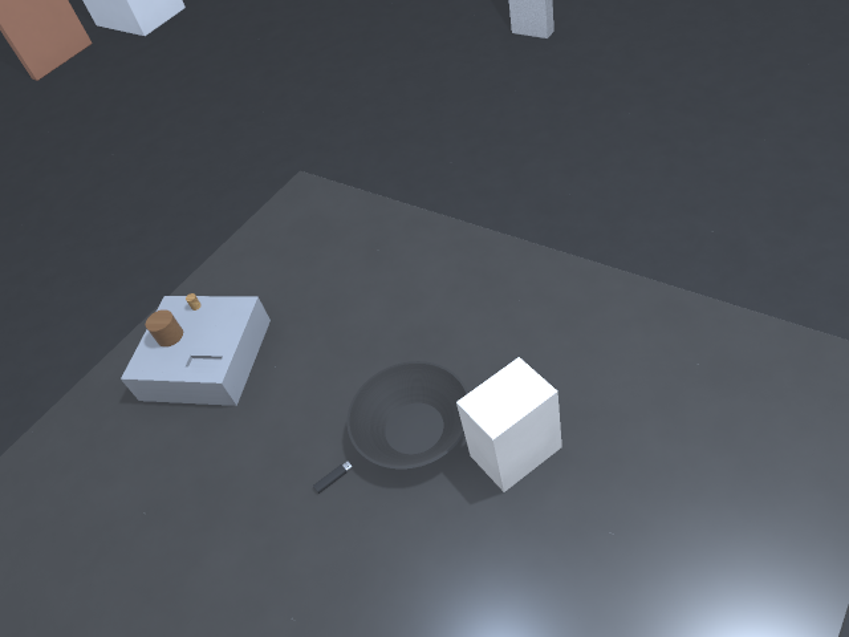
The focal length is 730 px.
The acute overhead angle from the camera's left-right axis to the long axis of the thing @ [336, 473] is 37 degrees.
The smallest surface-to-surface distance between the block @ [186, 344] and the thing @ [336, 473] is 15 centimeters.
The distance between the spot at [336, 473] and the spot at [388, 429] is 7 centimeters.
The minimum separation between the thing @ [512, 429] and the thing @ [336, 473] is 12 centimeters.
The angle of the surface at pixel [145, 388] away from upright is 0 degrees.
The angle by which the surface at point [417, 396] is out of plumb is 49 degrees.
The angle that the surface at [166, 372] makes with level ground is 0 degrees.
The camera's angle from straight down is 42 degrees.
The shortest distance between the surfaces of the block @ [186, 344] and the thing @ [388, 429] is 14 centimeters.
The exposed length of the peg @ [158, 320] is 3 centimeters.
